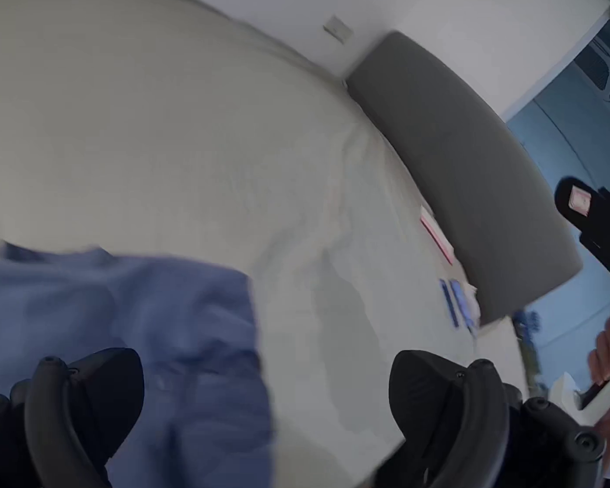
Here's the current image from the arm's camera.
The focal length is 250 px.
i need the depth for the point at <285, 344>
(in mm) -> 239 millimeters.
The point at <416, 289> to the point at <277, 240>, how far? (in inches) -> 14 inches.
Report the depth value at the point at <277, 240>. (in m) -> 0.30 meters.
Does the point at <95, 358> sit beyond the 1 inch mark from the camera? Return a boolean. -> True
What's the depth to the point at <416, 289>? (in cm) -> 51 centimeters.
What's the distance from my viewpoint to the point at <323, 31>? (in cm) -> 103 centimeters.
